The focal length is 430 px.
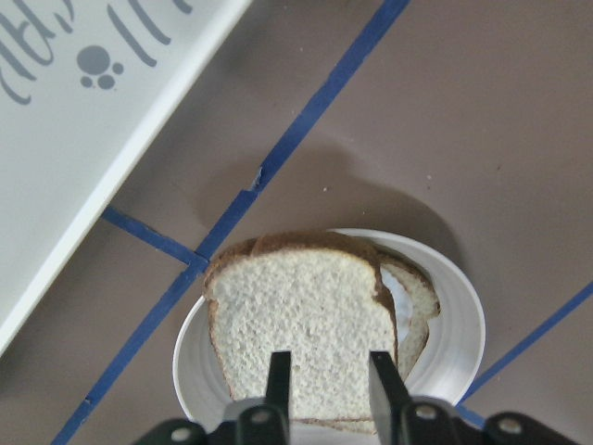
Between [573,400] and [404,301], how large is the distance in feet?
0.718

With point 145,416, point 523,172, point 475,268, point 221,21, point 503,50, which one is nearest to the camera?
point 221,21

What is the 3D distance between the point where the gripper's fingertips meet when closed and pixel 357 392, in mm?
106

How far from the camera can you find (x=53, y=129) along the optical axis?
0.212m

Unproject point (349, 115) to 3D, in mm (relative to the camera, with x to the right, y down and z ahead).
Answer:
(27, -56, 226)

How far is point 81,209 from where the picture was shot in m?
0.232

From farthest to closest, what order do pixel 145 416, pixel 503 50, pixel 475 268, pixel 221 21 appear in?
pixel 145 416
pixel 475 268
pixel 503 50
pixel 221 21

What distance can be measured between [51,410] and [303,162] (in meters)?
0.250

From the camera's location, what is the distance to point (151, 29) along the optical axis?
0.196 m

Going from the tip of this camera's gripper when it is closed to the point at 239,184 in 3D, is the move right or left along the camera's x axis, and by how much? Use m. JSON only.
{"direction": "left", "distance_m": 0.044}

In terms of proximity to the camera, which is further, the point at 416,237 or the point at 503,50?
the point at 416,237

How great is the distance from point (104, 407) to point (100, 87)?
0.224 metres

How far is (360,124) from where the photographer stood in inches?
9.04

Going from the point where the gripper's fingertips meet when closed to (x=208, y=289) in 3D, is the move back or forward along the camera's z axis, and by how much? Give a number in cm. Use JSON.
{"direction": "forward", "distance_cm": 5.8}

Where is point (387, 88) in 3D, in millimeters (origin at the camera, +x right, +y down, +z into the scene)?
(46, -69, 222)

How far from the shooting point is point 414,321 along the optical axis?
0.904 ft

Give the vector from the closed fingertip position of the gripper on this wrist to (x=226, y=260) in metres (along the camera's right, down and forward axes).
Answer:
(-0.047, -0.039, 0.053)

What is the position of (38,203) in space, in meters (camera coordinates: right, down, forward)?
(-0.138, -0.010, 0.228)

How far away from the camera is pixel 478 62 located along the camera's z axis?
0.724 feet

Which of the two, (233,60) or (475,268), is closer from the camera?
(233,60)

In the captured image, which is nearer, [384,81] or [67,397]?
[384,81]

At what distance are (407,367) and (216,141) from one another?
0.196m

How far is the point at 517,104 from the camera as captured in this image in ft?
0.767

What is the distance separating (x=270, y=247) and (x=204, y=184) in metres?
0.058

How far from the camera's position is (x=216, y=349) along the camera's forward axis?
0.242 m

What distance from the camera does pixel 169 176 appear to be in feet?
0.760

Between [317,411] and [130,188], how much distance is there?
6.83 inches
